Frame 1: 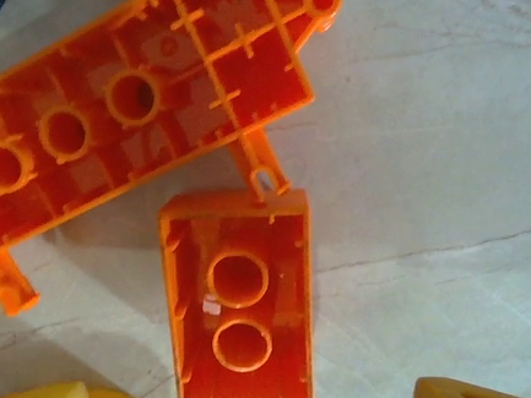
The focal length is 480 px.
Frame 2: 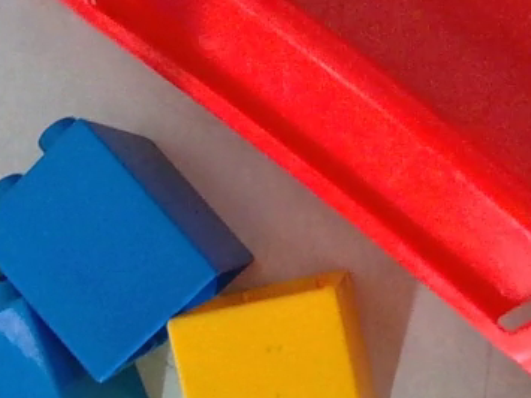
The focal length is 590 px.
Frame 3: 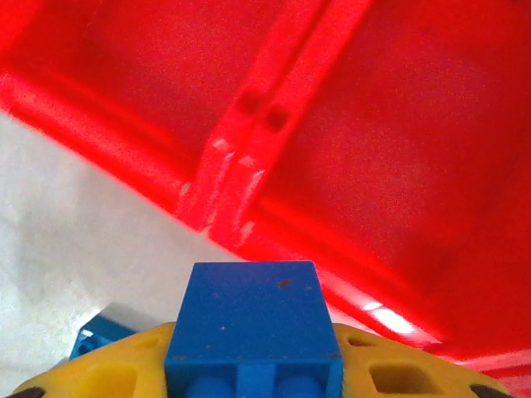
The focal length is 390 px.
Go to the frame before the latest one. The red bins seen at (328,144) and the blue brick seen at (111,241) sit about 1.7 inches from each other.
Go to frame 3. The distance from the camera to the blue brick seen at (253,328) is 3.0 inches.
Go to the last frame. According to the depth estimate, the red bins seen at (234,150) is 4.7 inches from the camera.
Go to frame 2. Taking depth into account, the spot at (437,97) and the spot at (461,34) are 0.6 inches apart.
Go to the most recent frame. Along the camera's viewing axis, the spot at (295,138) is 7.6 inches out.
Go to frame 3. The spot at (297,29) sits 4.6 inches from the camera.
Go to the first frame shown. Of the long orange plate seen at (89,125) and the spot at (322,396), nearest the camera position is the long orange plate seen at (89,125).
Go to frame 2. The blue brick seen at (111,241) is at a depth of 4.3 inches.
